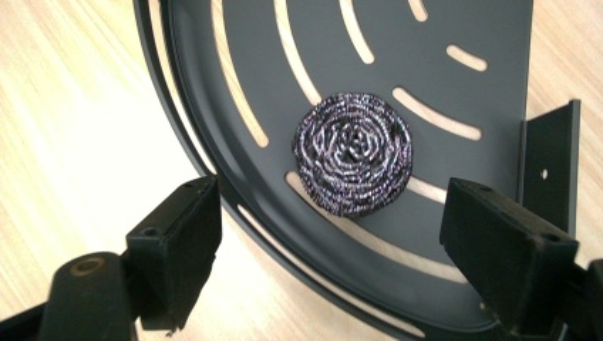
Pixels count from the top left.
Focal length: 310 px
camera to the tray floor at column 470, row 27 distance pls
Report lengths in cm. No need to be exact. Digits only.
18
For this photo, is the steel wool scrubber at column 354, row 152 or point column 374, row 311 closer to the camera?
steel wool scrubber at column 354, row 152
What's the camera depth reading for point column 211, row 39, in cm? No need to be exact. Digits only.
19
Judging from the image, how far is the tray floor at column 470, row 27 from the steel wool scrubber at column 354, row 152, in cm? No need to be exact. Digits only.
12
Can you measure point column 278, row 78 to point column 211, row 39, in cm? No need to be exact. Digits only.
5
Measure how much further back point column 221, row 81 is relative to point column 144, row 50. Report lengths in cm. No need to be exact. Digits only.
4
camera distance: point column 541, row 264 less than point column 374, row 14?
Yes
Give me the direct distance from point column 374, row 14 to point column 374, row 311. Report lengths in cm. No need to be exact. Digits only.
18
